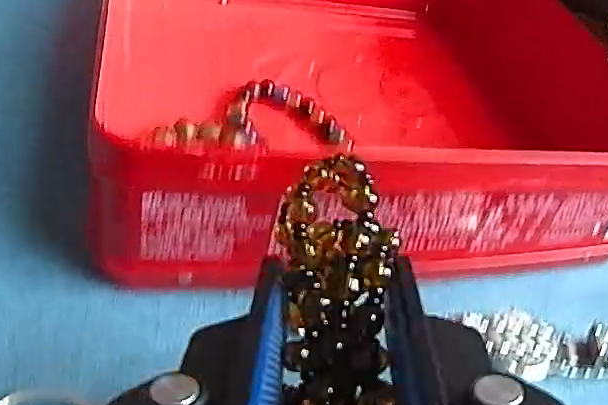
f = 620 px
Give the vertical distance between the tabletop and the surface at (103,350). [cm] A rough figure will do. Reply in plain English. Its height is 0 cm.
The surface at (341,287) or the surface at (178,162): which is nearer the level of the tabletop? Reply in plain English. It's the surface at (178,162).
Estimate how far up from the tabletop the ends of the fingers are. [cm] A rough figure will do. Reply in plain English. I'd estimate 8 cm.
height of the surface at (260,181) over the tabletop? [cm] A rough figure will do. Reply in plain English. Its height is 6 cm.
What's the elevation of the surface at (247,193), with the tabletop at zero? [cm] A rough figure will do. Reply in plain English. Its height is 5 cm.
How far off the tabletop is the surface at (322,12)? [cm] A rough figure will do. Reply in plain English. Its height is 0 cm.
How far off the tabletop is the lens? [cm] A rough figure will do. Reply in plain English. The camera is at 18 cm.
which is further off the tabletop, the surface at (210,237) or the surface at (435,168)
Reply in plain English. It's the surface at (435,168).
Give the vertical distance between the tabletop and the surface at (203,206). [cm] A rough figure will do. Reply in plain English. It's 4 cm up.
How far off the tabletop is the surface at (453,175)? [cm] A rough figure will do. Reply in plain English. Its height is 6 cm.
